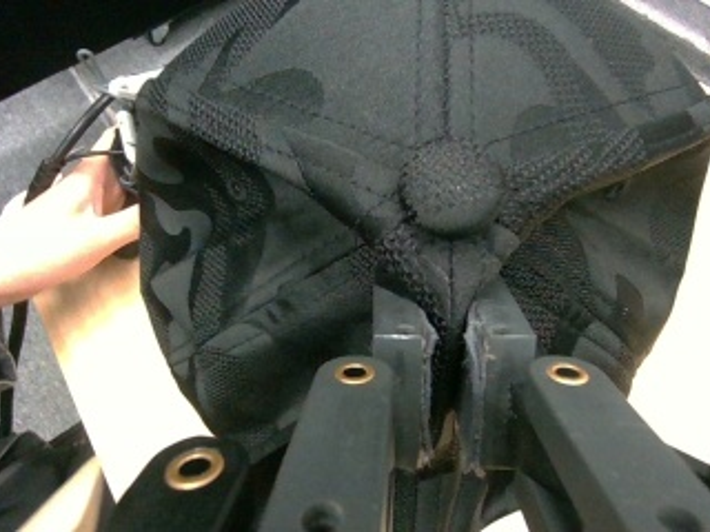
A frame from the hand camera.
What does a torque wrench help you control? It helps you control how tightly a bolt or nut is turned.
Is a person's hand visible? Yes, a hand is visible at the left side.
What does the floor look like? Grey, like carpet
Distance between the surface at x=653, y=386 and the surface at x=440, y=269 please
Measure in centimetres. 30.9
How far are the surface at x=236, y=309 and the cap near x=420, y=134 from each other, in centimetres? 6.0
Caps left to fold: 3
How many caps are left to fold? 3 caps
Looking at this photo, what's the depth of the cap near x=420, y=134, in centimetres? 9.4
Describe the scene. A gripper with two dark jaws is pinching the fabric of a black camouflage-patterned cap near its top. A person's hand is at the left, next to some cables. Pale surfaces and a grey floor are visible behind the cap.
